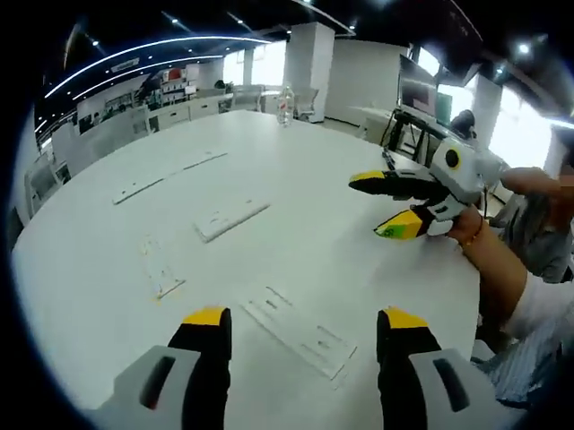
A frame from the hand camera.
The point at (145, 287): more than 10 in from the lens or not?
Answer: No.
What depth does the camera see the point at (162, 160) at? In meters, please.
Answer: ~0.384 m.
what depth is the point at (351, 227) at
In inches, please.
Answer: ~10.0 in.
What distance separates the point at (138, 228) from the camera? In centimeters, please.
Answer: ~20.7 cm.
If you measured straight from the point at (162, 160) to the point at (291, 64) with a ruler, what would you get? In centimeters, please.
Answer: ~424.8 cm.
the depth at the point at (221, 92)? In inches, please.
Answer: ~104.2 in.
